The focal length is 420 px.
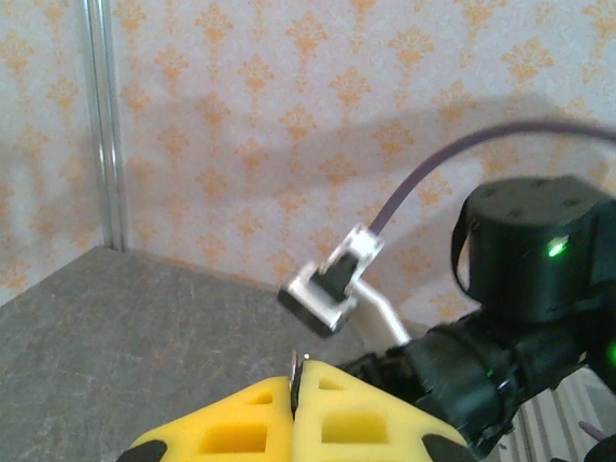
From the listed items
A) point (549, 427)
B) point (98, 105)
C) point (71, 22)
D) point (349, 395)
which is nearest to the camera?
point (349, 395)

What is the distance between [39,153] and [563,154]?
74.1cm

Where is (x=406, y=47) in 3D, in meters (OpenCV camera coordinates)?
(0.130, -0.241, 0.562)

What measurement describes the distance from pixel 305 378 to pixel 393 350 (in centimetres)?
14.9

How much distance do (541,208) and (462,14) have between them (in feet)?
1.369

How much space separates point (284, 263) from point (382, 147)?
0.874ft

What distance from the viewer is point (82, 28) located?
0.635 meters

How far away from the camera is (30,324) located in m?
0.579

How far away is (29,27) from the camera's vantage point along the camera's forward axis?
0.557m

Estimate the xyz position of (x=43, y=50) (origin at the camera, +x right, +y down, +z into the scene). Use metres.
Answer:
(-0.378, -0.259, 0.585)

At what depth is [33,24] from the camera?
1.841ft

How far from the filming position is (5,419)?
0.446m

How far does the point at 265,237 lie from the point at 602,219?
22.56 inches

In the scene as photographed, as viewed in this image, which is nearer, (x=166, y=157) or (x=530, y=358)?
(x=530, y=358)

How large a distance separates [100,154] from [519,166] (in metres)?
0.667

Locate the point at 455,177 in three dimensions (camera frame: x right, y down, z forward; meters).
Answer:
(0.209, -0.077, 0.612)

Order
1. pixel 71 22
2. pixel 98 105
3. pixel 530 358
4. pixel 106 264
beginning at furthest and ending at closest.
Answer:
pixel 106 264
pixel 98 105
pixel 71 22
pixel 530 358

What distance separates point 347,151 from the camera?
2.097 feet

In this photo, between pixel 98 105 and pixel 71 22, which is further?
pixel 98 105

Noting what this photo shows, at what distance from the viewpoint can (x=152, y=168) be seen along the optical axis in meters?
0.743

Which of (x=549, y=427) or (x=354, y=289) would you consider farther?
(x=549, y=427)

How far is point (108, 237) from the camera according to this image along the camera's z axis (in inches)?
31.39

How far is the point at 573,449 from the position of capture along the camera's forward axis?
0.513 m
